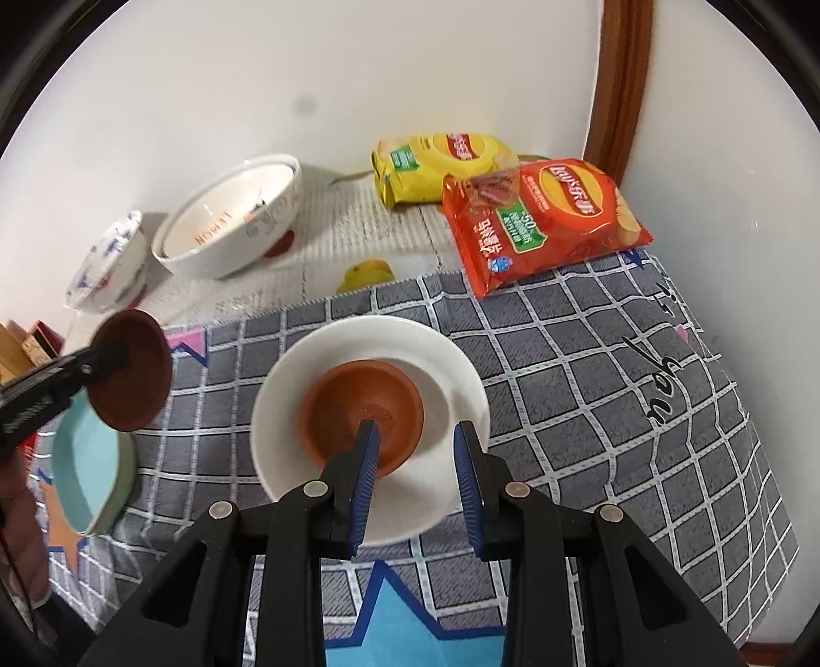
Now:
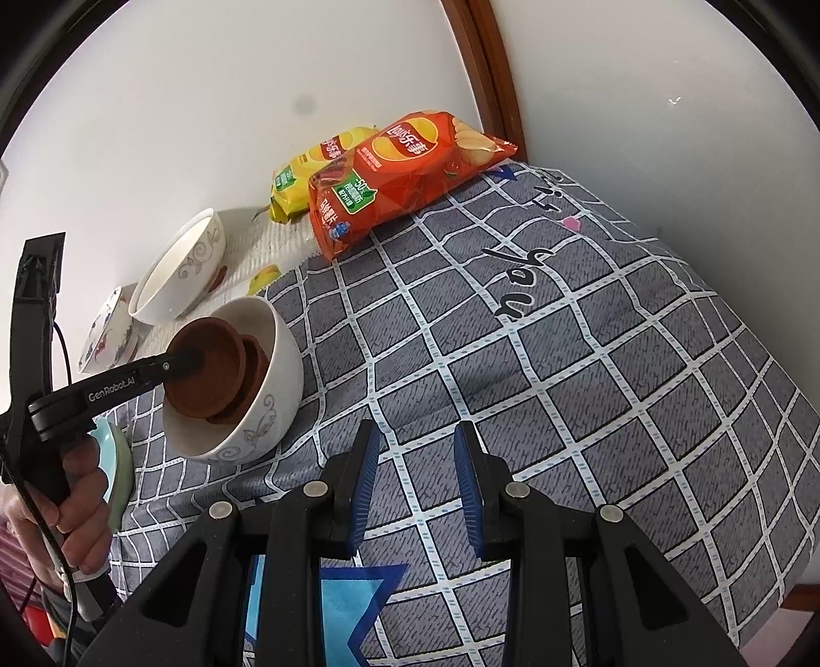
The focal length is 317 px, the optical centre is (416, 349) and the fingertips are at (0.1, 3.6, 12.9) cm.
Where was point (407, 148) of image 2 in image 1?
[575, 201]
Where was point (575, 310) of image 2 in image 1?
[690, 424]
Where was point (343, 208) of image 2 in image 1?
[509, 241]
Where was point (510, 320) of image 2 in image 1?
[656, 424]
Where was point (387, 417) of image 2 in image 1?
[562, 496]
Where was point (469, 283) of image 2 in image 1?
[620, 374]
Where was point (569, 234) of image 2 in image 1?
[691, 351]
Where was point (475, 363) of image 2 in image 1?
[631, 456]
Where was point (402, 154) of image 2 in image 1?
[570, 206]
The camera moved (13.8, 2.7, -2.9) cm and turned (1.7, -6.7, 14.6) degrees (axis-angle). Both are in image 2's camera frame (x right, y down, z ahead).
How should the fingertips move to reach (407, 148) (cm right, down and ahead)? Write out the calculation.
In image 1: (575, 201)
Lens distortion: too large to triangulate
Depth by eye ≈ 24.7 cm
Right of the camera ≈ -0.8 cm
Down from the camera ≈ -18.4 cm
From the fingertips = (right, down, depth) − fingertips = (-0.8, -18.4, 24.7) − (0.1, 3.6, 12.9) = (-0.9, -22.0, 11.8) cm
Between the fingers? no
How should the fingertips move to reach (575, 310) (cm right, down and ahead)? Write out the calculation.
In image 1: (690, 424)
Lens distortion: too large to triangulate
Depth by eye ≈ 16.8 cm
Right of the camera ≈ 9.3 cm
Down from the camera ≈ -2.3 cm
From the fingertips = (right, down, depth) − fingertips = (9.3, -2.3, 16.8) − (0.1, 3.6, 12.9) = (9.2, -5.9, 3.9) cm
Between the fingers? no
